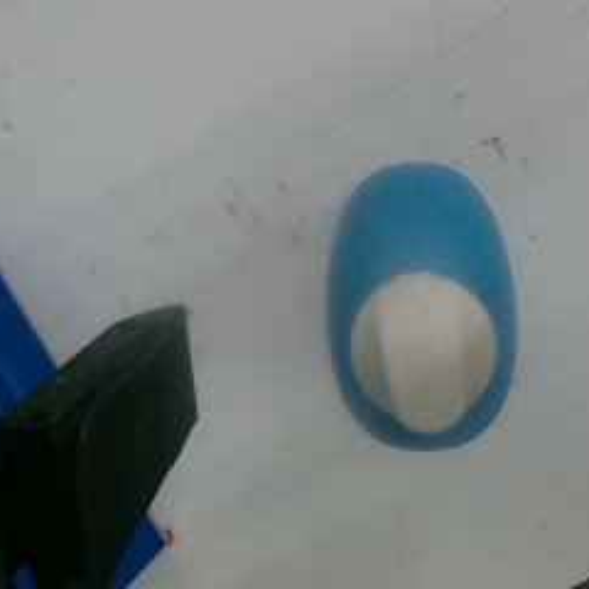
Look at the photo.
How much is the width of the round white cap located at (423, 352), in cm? Around 3.1cm across.
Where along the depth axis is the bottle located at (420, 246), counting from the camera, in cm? Estimated at 13.5cm.
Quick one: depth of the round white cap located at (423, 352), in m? 0.111m.
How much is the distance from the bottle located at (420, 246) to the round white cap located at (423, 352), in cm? My estimate is 3.5cm.
